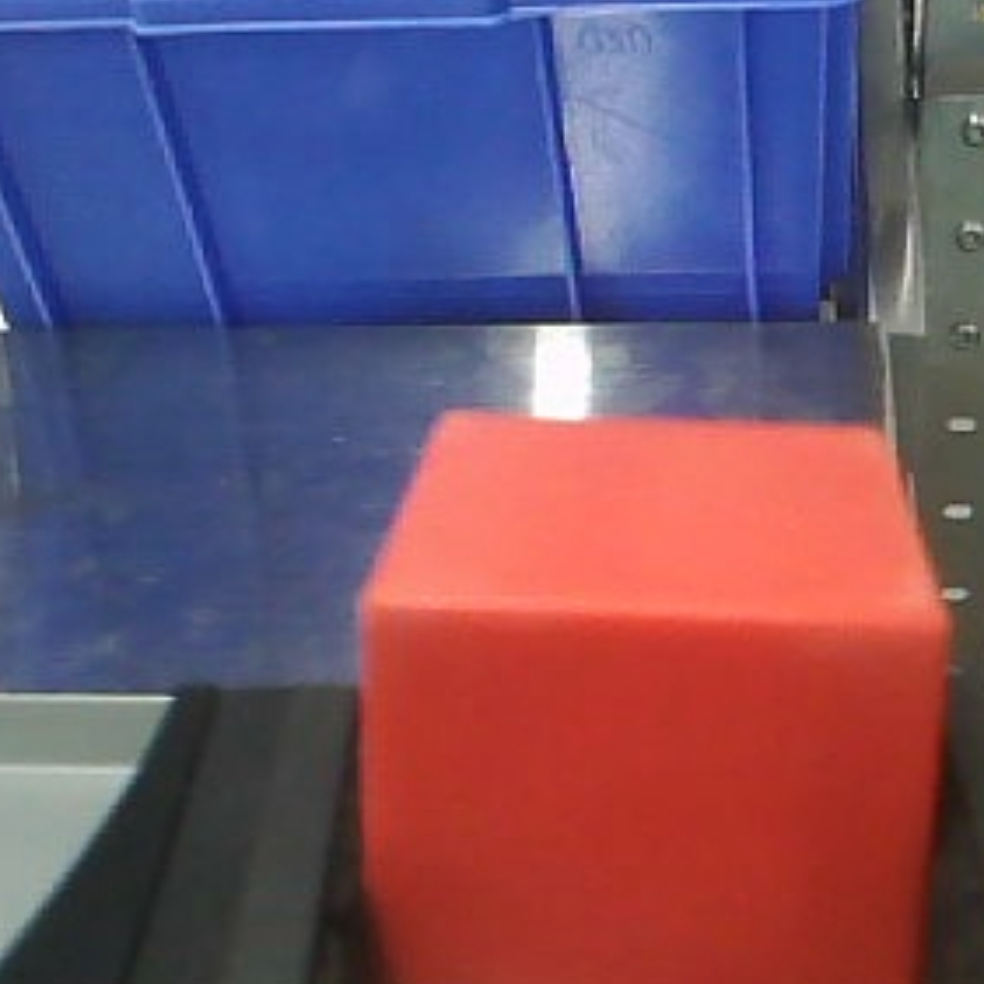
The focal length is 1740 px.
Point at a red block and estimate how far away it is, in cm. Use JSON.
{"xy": [653, 758], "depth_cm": 9.7}
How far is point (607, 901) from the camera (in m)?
0.099
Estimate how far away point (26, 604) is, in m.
0.492
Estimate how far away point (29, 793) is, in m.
0.422
